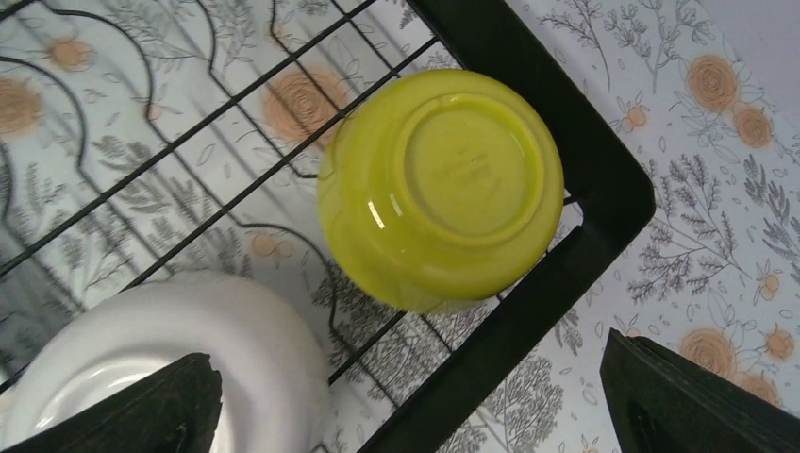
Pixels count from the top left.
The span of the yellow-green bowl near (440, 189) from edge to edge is 10.3 centimeters.
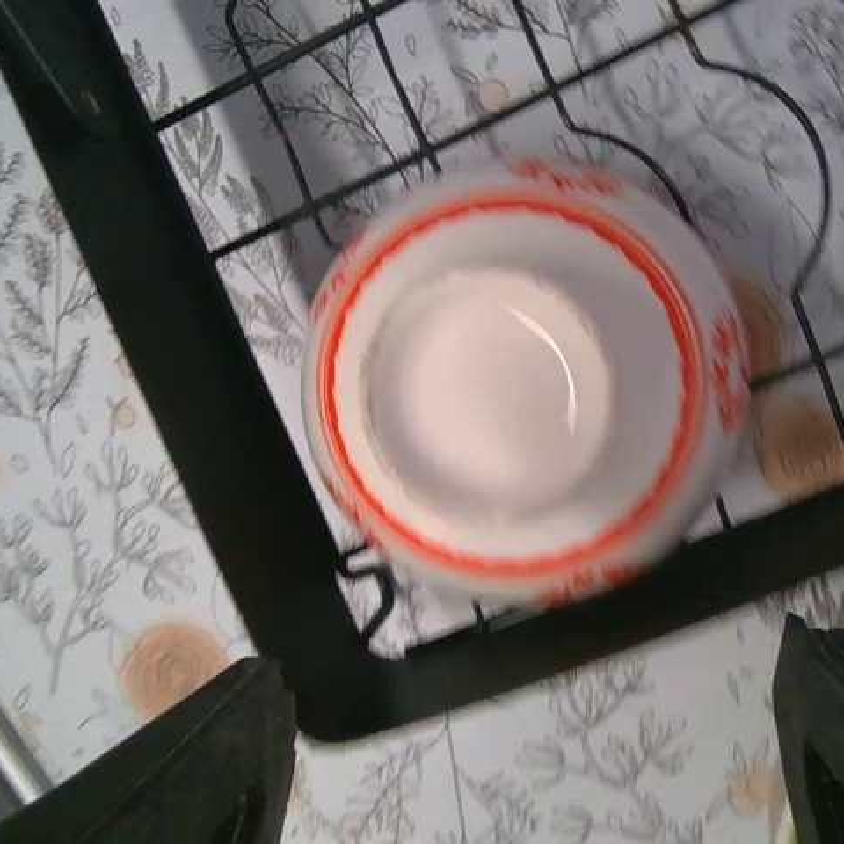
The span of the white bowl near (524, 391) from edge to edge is 9.6 centimeters.
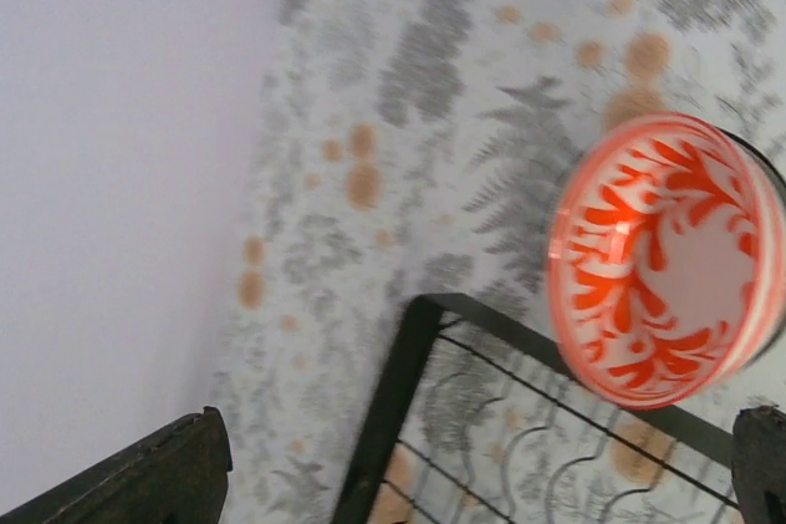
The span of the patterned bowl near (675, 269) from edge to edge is 11.3 centimeters.
